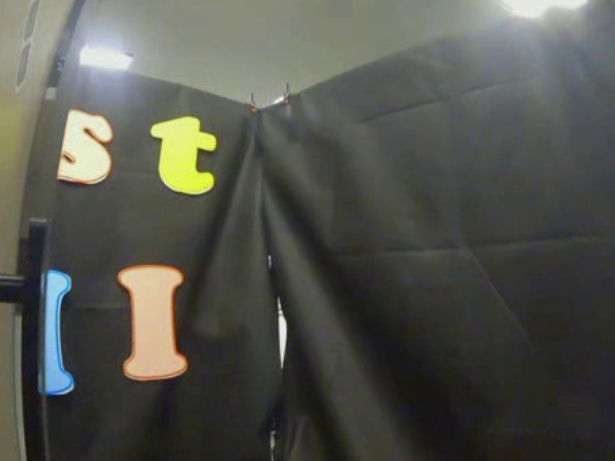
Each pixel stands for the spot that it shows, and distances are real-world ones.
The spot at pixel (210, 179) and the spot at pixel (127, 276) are 409 millimeters apart.
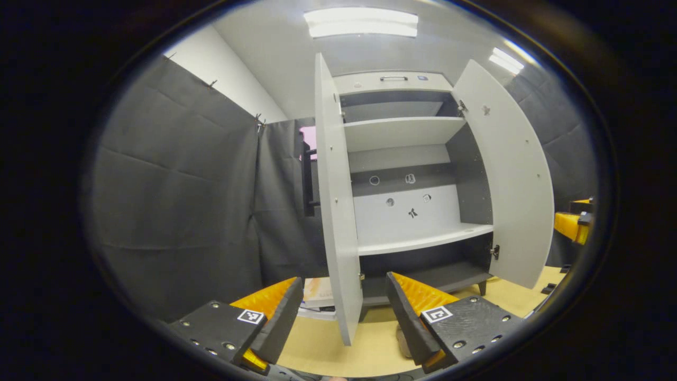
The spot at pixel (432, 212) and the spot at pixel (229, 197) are 1236 millimeters apart.
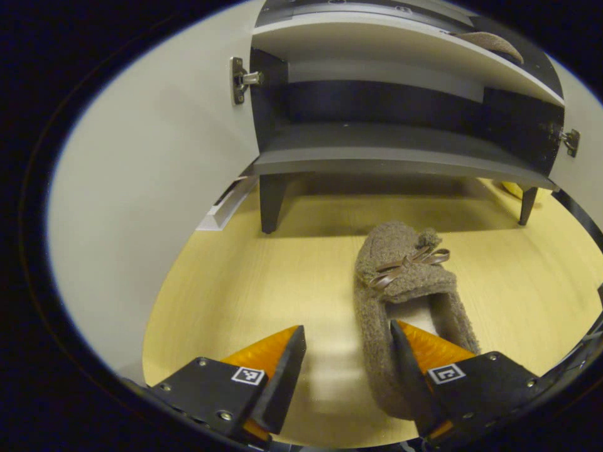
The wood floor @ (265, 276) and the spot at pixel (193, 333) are 142 millimeters apart.
